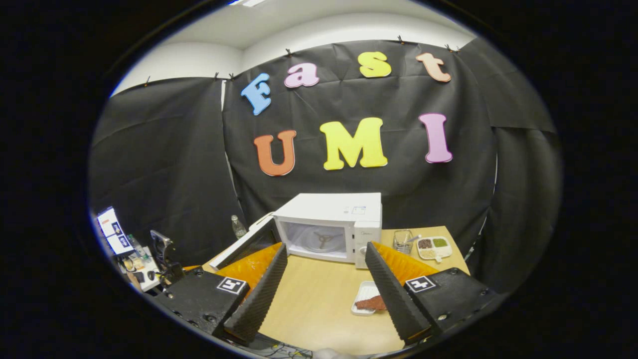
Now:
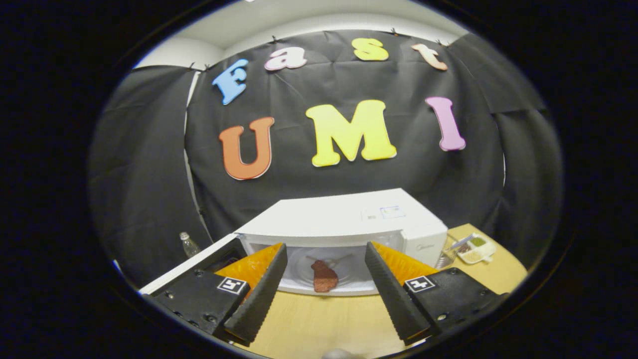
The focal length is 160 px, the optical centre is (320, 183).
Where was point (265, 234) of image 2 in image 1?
[290, 216]
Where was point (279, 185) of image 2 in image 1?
[301, 181]
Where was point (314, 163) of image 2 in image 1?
[325, 167]
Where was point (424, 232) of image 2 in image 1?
[368, 225]
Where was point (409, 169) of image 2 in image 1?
[397, 176]
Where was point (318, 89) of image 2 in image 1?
[329, 107]
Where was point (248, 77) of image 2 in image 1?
[272, 91]
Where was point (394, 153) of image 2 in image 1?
[385, 163]
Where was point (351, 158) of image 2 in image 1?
[352, 165]
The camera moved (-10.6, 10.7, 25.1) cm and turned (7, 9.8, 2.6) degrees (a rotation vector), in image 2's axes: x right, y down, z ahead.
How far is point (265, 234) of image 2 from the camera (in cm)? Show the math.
Same point in image 1: (290, 216)
Lens distortion: too large to triangulate
Depth by eye ≈ 28.4 cm
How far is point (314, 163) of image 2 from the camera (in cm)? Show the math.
Same point in image 1: (325, 167)
Lens distortion: small
Without the rotation = (325, 167) rotated by (-7, -9.8, -2.6) degrees = (297, 187)
Shift in y = 187 - 163 = 24 px
Pixels from centre = 187 - 183 = 4 px
Depth = (focal length * move down - pixels from centre * move ahead) / shift = (160 * 10.7 - 4 * 25.1) / 24 = (1712 - 100.4) / 24 = 1611.6 / 24 = 67.1 cm
